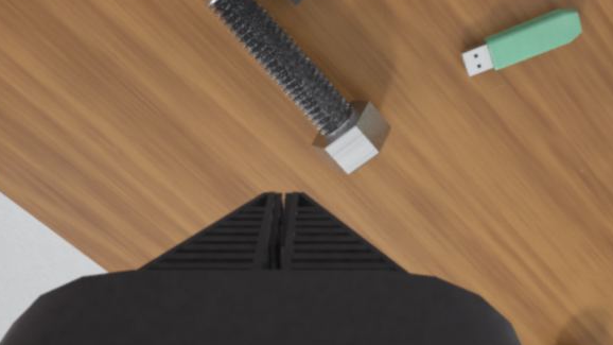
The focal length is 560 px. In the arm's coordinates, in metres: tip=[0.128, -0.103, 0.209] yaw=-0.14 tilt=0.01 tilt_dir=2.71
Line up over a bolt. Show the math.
Bolt: at (304, 83)
Where the gripper would land: (302, 81)
Gap right in the picture: about 0.000 m
Gap up in the picture: about -0.001 m
Picture right, in the arm's axes = (cos(yaw), sin(yaw)) = (cos(-0.14), sin(-0.14)) = (0.990, -0.140)
Picture up, in the arm's axes = (-sin(yaw), cos(yaw)) = (0.140, 0.990)
Move = gap right * picture right + gap up * picture up = 0.000 * (0.990, -0.140) + (-0.001) * (0.140, 0.990) = (0.000, -0.001) m
Goal = tip + move = (0.128, -0.103) + (0.000, -0.001) = (0.128, -0.104) m
Distance to move = sqrt(0.000^2 + (-0.001)^2) = 0.001 m
Lined up already (within 0.02 m)? 0.001 < 0.02, so yes
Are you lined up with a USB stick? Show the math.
USB stick: at (523, 41)
Where the gripper would land: (302, 81)
Gap right in the picture: about 0.100 m
Gap up in the picture: about 0.015 m
Picture right, in the arm's axes = (cos(yaw), sin(yaw)) = (cos(-0.14), sin(-0.14)) = (0.990, -0.140)
Picture up, in the arm's axes = (-sin(yaw), cos(yaw)) = (0.140, 0.990)
Move = gap right * picture right + gap up * picture up = 0.100 * (0.990, -0.140) + 0.015 * (0.140, 0.990) = (0.101, 0.001) m
Goal = tip + move = (0.128, -0.103) + (0.101, 0.001) = (0.229, -0.102) m
Distance to move = sqrt(0.101^2 + 0.001^2) = 0.101 m
Lined up (within 0.02 m)? 0.101 >= 0.02, so no
